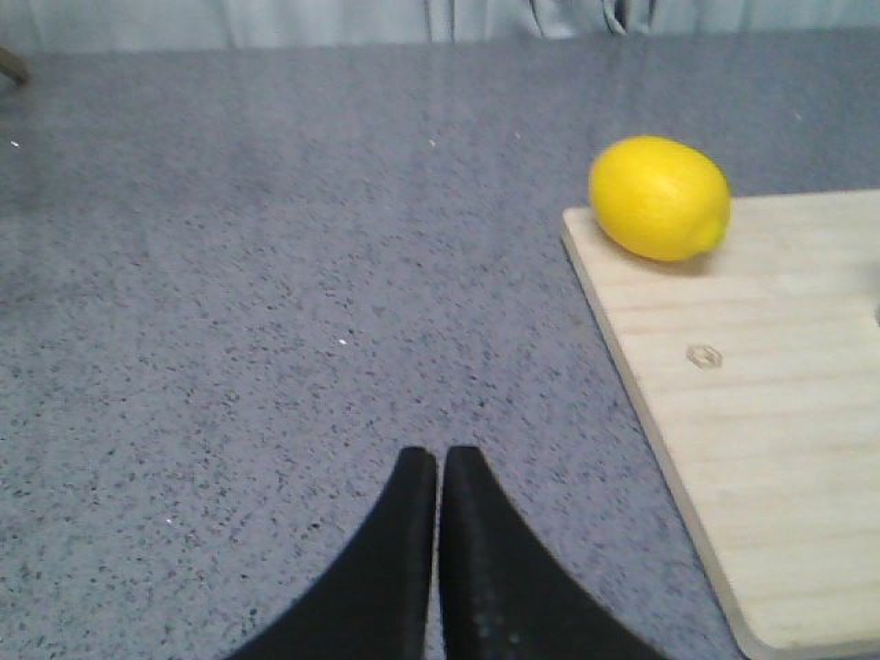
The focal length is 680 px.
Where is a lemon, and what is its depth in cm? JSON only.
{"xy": [657, 193], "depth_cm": 37.1}
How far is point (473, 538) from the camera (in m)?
0.083
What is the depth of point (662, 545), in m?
0.292
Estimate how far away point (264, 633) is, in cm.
6.4
